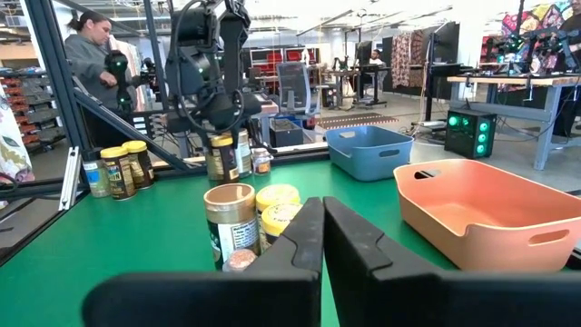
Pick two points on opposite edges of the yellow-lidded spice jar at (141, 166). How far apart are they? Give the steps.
Real size ≈ 11.6 cm
Edges: (133, 140), (147, 187)
Apparent size = √((147 - 133)² + (187 - 140)²) = 49 px
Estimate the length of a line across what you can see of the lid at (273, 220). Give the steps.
Real size ≈ 3.7 cm
Edges: (265, 231), (287, 204)
Apparent size = √((287 - 265)² + (231 - 204)²) = 35 px
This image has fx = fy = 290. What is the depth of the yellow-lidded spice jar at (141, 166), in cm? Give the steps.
Distance = focal length × real size / apparent size = 290 × 11.6 / 49 = 68.7 cm
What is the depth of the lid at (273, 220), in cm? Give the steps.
Distance = focal length × real size / apparent size = 290 × 3.7 / 35 = 30.7 cm
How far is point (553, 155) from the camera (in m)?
3.068
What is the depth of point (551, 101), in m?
2.521
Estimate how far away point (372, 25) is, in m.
4.762
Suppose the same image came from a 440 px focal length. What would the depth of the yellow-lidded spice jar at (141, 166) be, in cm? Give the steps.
Distance = focal length × real size / apparent size = 440 × 11.6 / 49 = 104.2 cm
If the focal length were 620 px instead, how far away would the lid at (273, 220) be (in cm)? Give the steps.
Distance = focal length × real size / apparent size = 620 × 3.7 / 35 = 65.5 cm
